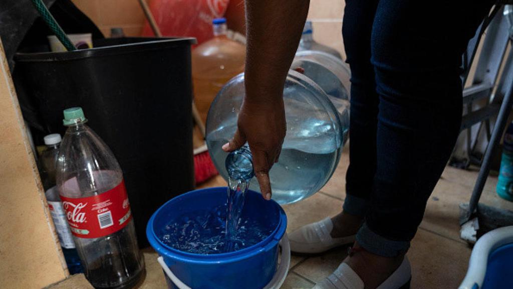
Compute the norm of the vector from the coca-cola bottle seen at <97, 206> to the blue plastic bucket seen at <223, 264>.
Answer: 0.278 m
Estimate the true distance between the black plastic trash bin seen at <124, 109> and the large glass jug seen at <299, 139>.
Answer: 0.357 m
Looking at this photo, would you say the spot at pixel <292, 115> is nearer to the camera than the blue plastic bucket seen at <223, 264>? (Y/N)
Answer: N
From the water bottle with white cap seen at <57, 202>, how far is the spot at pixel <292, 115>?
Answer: 0.498 m
